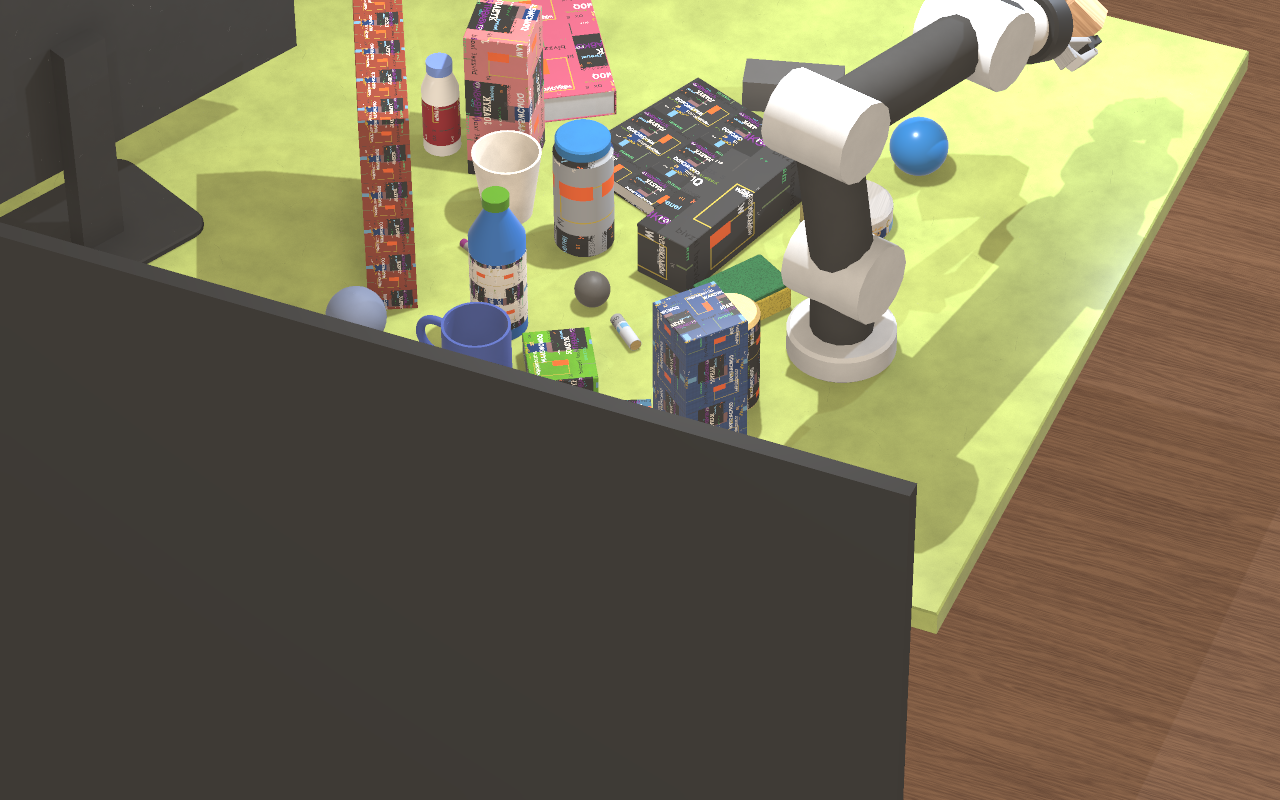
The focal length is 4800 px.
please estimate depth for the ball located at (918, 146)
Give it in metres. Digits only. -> 5.38
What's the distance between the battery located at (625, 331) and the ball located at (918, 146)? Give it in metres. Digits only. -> 0.43
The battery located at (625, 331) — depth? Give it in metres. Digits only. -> 5.21
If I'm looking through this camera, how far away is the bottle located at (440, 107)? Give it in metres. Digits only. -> 5.41
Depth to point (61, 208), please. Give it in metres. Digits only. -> 5.38
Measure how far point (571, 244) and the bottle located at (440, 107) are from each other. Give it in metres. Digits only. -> 0.24
